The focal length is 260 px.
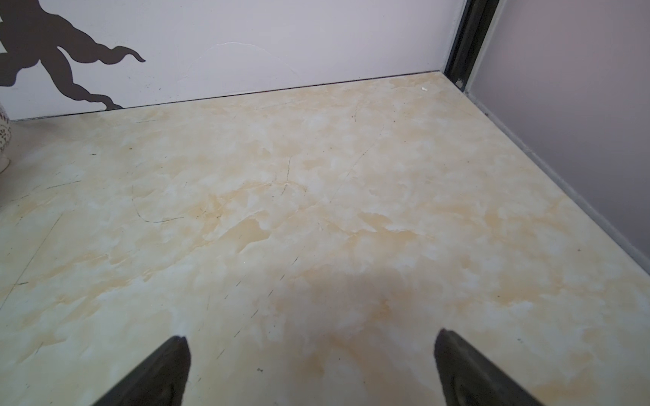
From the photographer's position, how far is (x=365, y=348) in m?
0.163

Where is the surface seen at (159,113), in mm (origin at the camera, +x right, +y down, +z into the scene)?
(-233, -117, 344)

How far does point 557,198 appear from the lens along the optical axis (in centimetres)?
24.1

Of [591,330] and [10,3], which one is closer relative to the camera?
[591,330]

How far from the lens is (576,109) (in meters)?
0.290

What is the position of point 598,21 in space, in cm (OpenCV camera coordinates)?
(26.4, -16.4, 26.4)

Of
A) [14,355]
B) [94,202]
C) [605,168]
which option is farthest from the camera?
[605,168]

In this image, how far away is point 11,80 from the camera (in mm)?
340

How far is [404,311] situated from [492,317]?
5.6 centimetres

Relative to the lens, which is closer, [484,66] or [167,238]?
[167,238]

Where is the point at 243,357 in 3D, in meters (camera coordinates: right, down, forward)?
(-0.052, 0.091, 0.158)

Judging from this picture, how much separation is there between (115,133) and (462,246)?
412 mm

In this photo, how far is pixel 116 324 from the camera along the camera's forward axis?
168mm

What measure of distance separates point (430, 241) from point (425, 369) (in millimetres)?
89

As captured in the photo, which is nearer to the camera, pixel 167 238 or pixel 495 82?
pixel 167 238

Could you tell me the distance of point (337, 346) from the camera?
163mm

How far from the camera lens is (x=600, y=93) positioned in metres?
0.269

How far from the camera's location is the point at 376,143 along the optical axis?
296 mm

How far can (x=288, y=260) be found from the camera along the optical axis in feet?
0.658

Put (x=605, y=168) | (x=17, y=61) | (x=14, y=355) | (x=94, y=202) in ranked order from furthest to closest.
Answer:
(x=17, y=61)
(x=605, y=168)
(x=94, y=202)
(x=14, y=355)

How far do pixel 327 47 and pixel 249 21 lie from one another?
11.6 centimetres

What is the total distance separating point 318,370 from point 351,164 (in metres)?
0.180

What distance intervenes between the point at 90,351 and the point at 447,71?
1.756 ft
